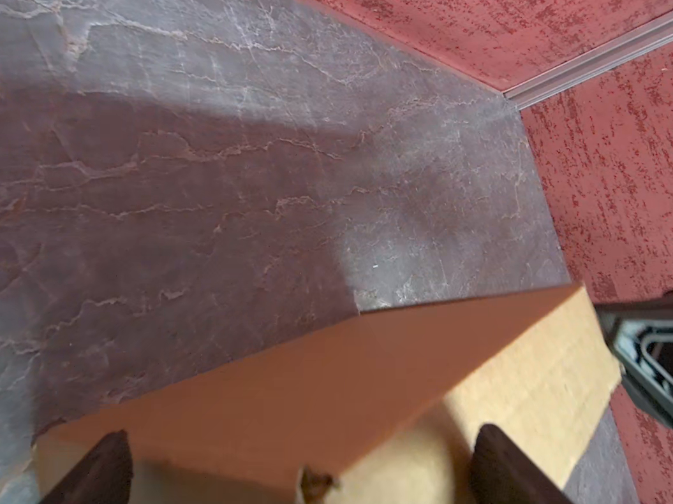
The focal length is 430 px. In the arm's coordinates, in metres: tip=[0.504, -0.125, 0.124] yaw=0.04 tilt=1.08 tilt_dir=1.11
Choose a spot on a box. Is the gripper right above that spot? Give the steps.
Box: pixel (302, 455)
Spot straight below the gripper: (295, 456)
Offset right in the picture ≈ -0.013 m
Offset up in the picture ≈ 0.003 m
Picture right, in the arm's axes = (cos(yaw), sin(yaw)) = (cos(0.04), sin(0.04)) = (0.999, 0.040)
Picture up, in the arm's axes = (-sin(yaw), cos(yaw)) = (-0.040, 0.999)
Move = offset right × picture right + offset up × picture up = -0.013 × (0.999, 0.040) + 0.003 × (-0.040, 0.999) = (-0.013, 0.002) m
Goal = tip + move = (0.504, -0.125) + (-0.013, 0.002) = (0.491, -0.123) m
Length of the move = √((-0.013)² + 0.002²) = 0.013 m
Lined up (within 0.02 m)? 0.013 < 0.02, so yes
